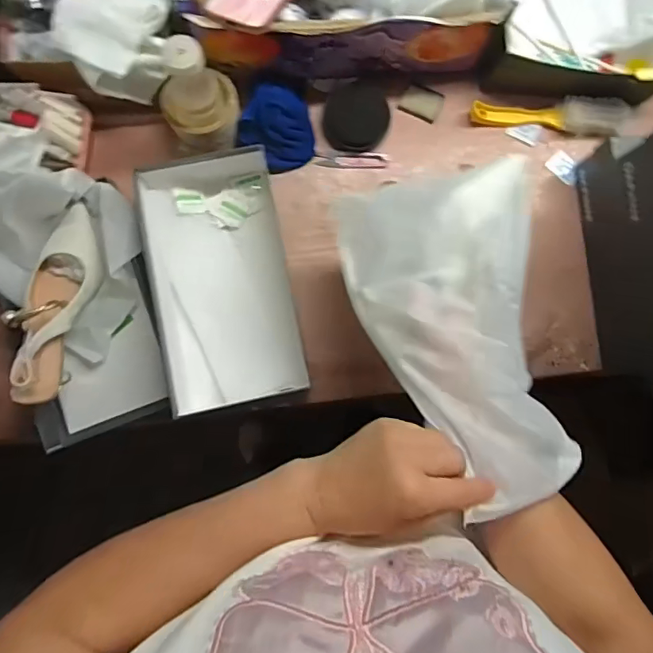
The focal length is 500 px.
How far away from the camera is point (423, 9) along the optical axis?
1.750 ft

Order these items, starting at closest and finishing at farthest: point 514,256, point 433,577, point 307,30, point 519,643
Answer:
point 519,643 → point 433,577 → point 514,256 → point 307,30

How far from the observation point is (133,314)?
65.4 centimetres

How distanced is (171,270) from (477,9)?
0.489 m

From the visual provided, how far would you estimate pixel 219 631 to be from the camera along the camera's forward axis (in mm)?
282

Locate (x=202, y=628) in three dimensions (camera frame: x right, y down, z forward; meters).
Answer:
(-0.064, 0.157, 0.287)

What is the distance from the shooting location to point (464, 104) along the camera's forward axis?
686 mm

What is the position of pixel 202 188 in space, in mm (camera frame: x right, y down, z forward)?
(-164, -185, 653)

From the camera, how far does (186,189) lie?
25.29 inches

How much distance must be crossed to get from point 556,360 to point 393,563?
439 mm

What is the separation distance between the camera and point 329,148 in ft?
2.199

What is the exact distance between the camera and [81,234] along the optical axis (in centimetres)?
63.0

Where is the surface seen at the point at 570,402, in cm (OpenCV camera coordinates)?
(54.4, 16.2, 111.5)

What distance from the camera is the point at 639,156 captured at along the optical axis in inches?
21.84

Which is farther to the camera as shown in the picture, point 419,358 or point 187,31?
point 187,31

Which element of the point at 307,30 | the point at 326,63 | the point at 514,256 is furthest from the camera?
the point at 326,63

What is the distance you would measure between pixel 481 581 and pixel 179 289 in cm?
48.4

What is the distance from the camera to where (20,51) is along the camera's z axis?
575mm

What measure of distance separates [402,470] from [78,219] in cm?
51.7

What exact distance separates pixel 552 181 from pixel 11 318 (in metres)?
0.713

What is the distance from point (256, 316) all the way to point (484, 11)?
1.552ft

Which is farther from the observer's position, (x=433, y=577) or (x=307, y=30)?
(x=307, y=30)

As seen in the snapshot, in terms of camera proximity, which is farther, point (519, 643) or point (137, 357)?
point (137, 357)
